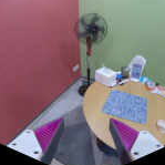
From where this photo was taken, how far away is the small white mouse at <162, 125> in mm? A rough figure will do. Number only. 375
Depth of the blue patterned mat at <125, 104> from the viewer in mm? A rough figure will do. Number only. 601
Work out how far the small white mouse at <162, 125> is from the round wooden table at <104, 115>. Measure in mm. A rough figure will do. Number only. 383
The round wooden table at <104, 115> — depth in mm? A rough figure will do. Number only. 546
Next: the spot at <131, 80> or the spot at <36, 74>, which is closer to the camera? spot at <131, 80>
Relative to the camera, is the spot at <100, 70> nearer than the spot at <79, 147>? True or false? True.
